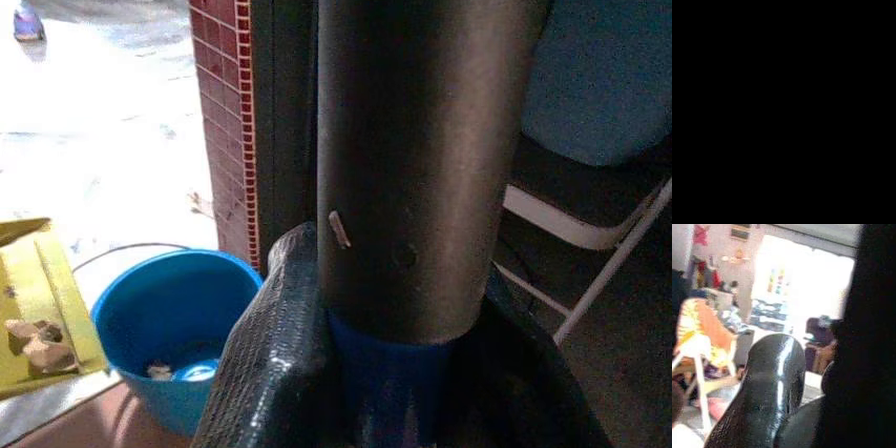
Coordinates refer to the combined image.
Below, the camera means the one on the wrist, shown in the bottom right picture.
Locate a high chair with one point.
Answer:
[705, 345]

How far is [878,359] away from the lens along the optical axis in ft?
0.18

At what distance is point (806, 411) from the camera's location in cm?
6.8

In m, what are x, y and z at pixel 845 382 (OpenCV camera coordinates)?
(0.010, 0.008, 0.057)

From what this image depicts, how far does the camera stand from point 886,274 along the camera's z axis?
54 mm

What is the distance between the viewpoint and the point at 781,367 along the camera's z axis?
0.09 m

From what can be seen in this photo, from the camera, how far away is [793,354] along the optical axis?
0.10 m

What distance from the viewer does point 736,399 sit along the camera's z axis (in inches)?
3.20

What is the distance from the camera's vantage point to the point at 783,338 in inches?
3.92

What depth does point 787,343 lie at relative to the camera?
3.87 inches

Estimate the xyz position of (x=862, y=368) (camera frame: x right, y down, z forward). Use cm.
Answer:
(1.3, 0.5, 5.6)
